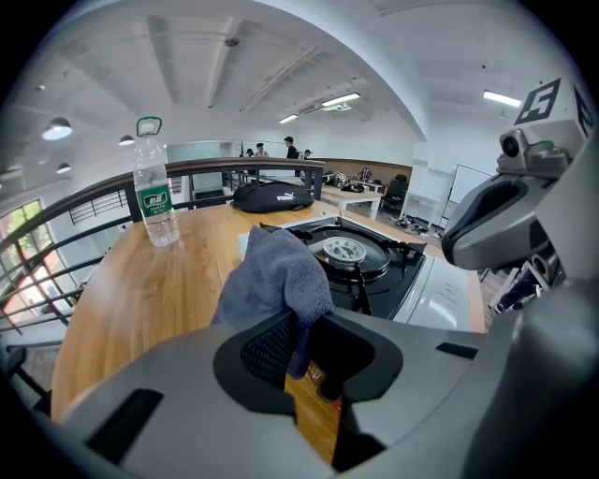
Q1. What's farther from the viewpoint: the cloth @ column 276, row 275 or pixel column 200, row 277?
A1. pixel column 200, row 277

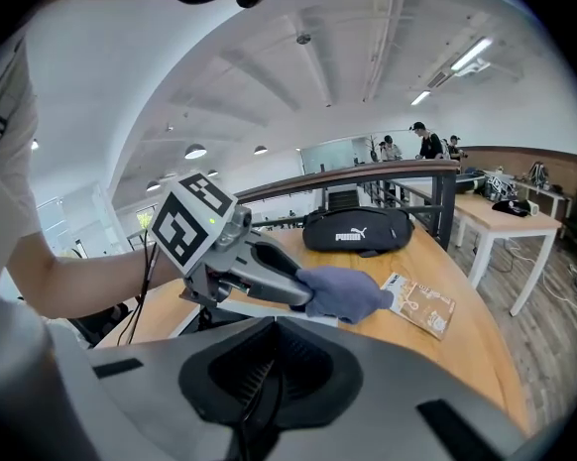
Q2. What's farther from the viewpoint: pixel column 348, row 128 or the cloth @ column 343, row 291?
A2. pixel column 348, row 128

